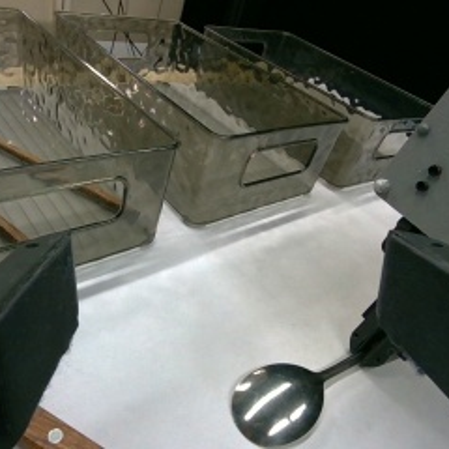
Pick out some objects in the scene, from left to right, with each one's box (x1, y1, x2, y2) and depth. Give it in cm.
1. clear gray plastic bin: [56, 13, 346, 224], 26.9 cm
2. clear gray plastic bin: [204, 24, 430, 187], 50.0 cm

